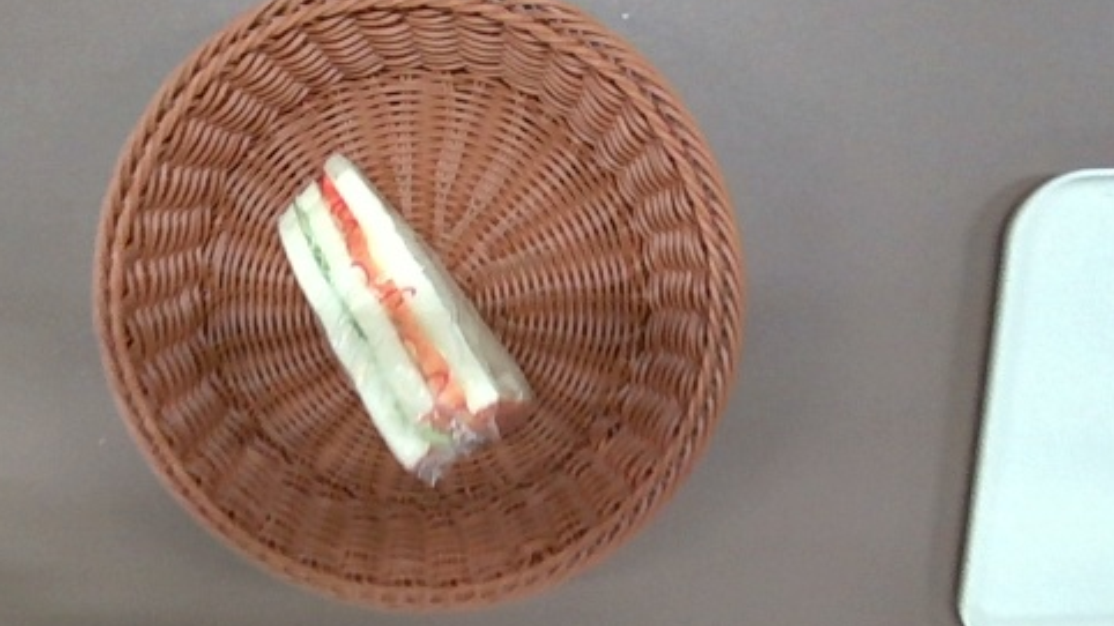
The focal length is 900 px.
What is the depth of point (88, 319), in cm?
46.3
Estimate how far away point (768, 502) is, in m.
0.490
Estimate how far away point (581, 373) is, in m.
0.456
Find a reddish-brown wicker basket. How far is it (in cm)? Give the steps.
Position in the image: (532, 146)
Opposite edges: (151, 108), (690, 467)
Span in pixels = √((690 - 151)² + (467 - 108)²) = 648 px
True span ≈ 28.8 cm
Depth = focal length × true span / span in pixels = 900 × 28.8 / 648 = 40.0 cm
